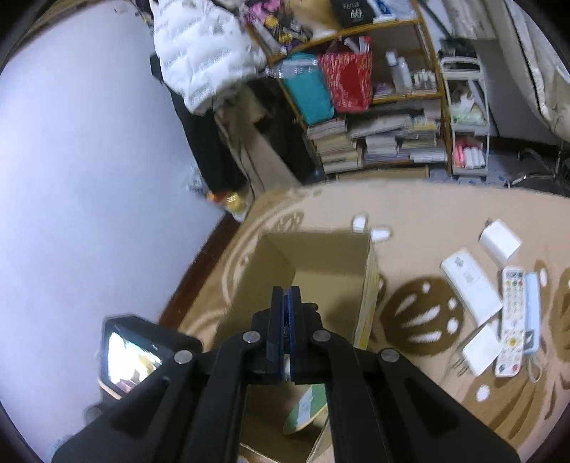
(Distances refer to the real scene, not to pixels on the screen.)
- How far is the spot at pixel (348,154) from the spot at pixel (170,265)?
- 1090 millimetres.
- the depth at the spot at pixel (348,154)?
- 968 millimetres.
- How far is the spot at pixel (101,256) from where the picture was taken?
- 763 millimetres.
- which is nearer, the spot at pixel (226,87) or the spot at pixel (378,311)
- The spot at pixel (378,311).
